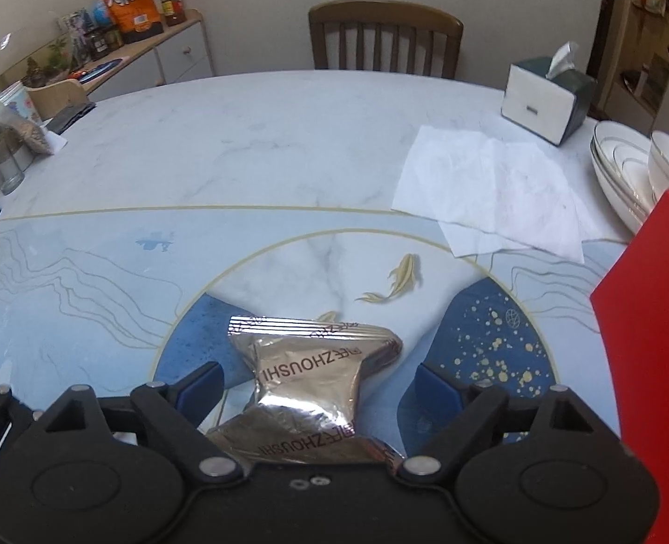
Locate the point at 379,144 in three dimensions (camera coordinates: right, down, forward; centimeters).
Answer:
(4.4, -12.4, 32.0)

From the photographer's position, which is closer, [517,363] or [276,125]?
[517,363]

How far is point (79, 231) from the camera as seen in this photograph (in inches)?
10.63

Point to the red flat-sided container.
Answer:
[650,363]

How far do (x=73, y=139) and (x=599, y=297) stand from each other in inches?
26.92

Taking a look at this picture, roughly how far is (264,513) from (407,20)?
1096 millimetres

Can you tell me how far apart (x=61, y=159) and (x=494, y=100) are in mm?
617

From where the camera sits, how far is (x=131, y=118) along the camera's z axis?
0.41 metres

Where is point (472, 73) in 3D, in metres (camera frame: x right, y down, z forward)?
(0.457, -0.654, 0.945)

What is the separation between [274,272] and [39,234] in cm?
28.7

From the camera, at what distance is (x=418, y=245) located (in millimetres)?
241

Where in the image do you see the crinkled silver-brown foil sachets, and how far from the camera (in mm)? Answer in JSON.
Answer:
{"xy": [314, 386], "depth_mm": 124}

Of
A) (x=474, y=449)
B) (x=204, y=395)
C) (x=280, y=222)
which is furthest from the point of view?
(x=280, y=222)

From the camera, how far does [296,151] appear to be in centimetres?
31.8

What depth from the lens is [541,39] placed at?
2.549 ft

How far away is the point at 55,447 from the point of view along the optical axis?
4.6 centimetres

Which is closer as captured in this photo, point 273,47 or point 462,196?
point 462,196

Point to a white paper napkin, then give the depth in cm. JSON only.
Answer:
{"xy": [491, 191], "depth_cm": 27.1}

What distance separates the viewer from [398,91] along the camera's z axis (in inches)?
15.70

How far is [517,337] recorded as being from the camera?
19.4 centimetres

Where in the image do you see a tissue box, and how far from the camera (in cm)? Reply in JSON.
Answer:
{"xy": [545, 103], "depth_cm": 30.8}

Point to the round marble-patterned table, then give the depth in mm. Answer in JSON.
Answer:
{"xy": [235, 153], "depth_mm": 322}
